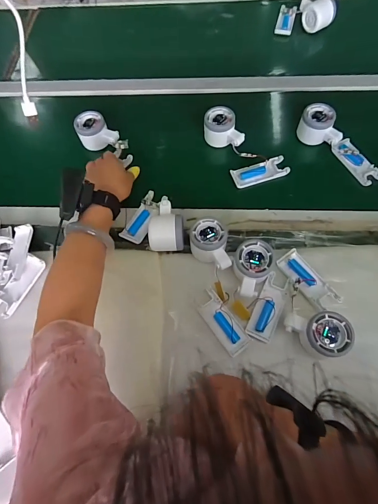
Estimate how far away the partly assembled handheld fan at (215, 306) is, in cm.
44.6
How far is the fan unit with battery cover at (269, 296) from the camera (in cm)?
43.6
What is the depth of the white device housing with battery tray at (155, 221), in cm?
49.3
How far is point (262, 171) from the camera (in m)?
0.54
